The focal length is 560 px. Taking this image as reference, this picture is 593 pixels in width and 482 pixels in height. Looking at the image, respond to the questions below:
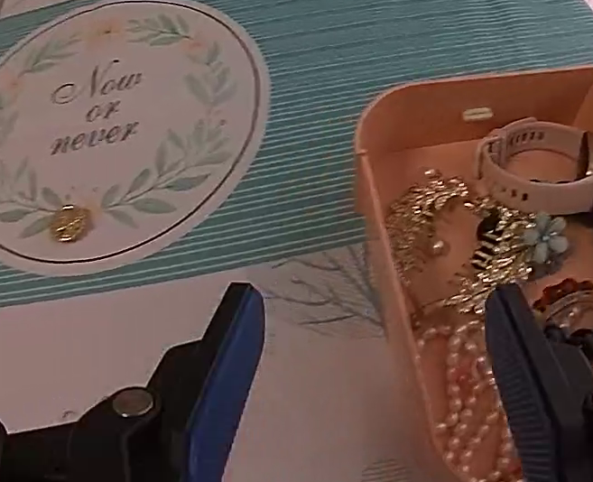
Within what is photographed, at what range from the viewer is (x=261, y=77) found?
0.30m

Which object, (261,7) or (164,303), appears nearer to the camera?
(164,303)

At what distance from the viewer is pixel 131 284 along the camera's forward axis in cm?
24.3

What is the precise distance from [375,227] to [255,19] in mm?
182

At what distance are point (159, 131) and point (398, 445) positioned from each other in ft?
0.63

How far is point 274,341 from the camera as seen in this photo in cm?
22.8

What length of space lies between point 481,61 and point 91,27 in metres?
0.25

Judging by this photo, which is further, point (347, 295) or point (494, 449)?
point (347, 295)

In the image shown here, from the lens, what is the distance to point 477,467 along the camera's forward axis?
19.3 cm

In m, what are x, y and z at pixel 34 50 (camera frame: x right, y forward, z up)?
(-0.177, 0.322, 0.116)

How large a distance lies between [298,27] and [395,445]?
0.24m

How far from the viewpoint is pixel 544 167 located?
255 mm

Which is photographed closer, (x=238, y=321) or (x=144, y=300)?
(x=238, y=321)

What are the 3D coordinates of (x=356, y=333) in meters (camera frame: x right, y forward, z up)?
(0.024, 0.227, -0.039)

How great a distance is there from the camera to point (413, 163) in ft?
0.85

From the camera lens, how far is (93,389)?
0.726 ft

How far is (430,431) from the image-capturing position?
163mm

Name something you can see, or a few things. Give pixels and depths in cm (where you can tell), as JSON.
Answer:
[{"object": "small gold pendant", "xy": [69, 223], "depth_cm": 25.8}, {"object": "pink open box", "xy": [482, 94], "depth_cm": 23.6}, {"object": "blue flower brooch", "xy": [545, 236], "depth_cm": 20.1}, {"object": "white watch", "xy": [536, 164], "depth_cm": 25.6}, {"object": "pearl necklace", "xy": [468, 390]}]
